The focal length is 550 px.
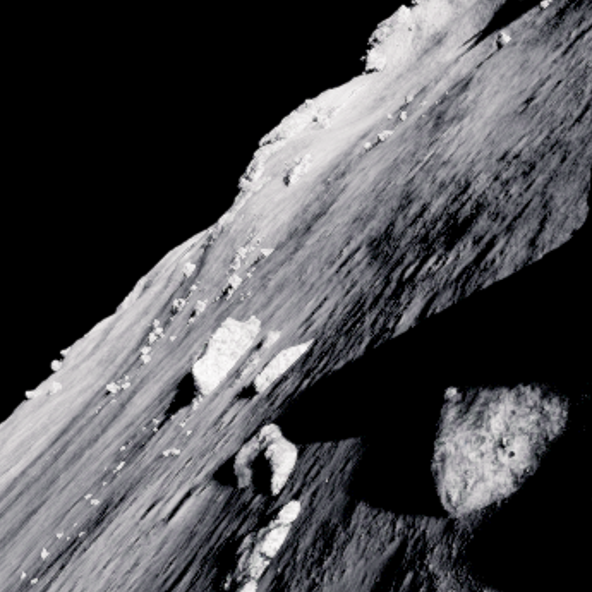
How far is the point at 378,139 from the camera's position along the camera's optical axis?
254 feet

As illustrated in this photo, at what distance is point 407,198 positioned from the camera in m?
34.1

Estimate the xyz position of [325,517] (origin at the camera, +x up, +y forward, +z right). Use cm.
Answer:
(-417, 1082, 60)

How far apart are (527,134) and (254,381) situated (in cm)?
1605

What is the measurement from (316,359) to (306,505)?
9.49 m

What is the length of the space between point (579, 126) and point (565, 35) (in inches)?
945

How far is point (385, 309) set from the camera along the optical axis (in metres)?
18.9

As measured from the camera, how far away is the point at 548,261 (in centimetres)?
903

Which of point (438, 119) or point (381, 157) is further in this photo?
point (381, 157)

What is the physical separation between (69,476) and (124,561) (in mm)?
31531

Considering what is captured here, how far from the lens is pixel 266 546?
11589 mm

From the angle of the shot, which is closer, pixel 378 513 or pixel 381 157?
pixel 378 513

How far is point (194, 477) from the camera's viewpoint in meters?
21.7

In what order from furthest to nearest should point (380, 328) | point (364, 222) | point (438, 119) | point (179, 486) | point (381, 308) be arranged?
point (438, 119) > point (364, 222) > point (179, 486) > point (381, 308) > point (380, 328)

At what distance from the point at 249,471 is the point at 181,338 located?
58.0m

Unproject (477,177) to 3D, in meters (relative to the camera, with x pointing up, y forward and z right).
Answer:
(5.40, 23.90, 8.21)

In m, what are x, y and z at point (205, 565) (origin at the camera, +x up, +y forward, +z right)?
(-6.56, 14.21, -2.19)

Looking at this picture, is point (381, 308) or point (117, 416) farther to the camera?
point (117, 416)

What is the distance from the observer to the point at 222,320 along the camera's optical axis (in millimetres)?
56583

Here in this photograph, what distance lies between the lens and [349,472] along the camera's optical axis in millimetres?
11436

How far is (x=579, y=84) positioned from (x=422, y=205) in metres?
9.22

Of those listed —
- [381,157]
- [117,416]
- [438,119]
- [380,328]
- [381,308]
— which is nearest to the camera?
[380,328]

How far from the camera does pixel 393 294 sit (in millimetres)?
19629
